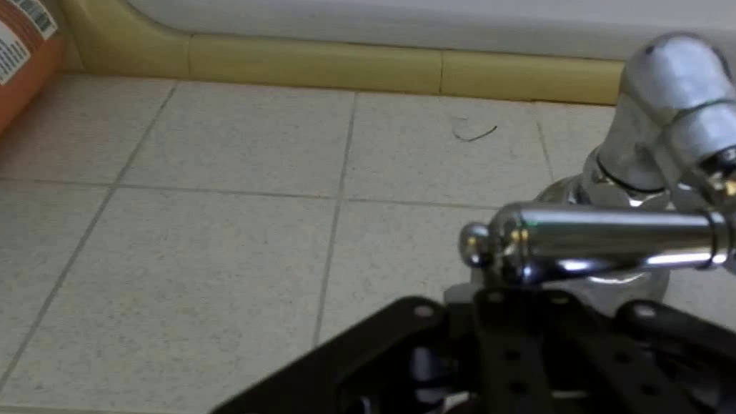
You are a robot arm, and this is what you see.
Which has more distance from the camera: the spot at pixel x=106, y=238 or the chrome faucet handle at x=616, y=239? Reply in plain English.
It would be the spot at pixel x=106, y=238.

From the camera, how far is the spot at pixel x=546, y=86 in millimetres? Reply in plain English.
Maybe 318 millimeters.

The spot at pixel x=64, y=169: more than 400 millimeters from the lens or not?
no

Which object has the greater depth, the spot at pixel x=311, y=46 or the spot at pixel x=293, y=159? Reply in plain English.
The farther one is the spot at pixel x=311, y=46.

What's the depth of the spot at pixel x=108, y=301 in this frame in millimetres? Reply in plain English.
Roughly 219 millimeters from the viewpoint.

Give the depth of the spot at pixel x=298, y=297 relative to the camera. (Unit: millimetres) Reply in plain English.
That's 220 millimeters.

